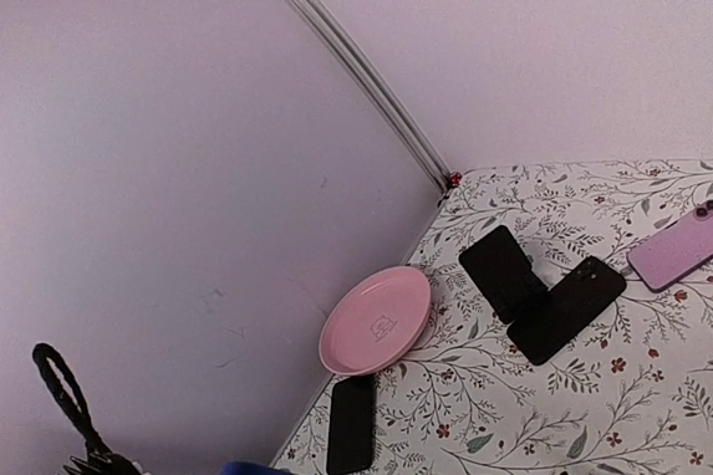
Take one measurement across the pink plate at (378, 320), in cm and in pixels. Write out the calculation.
Real size ≈ 19.5 cm
Edge pixels: (329, 370), (423, 276)
Size in pixels = √((423 - 329)² + (370 - 276)²) = 133 px
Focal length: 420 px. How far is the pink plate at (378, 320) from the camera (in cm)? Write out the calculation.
Distance = focal length · real size / size in pixels = 420 · 19.5 / 133 = 61.6 cm
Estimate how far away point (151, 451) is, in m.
0.554
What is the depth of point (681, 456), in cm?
28.3
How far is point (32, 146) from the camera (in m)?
0.403
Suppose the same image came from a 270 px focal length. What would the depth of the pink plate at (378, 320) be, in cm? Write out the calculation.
Distance = focal length · real size / size in pixels = 270 · 19.5 / 133 = 39.6 cm
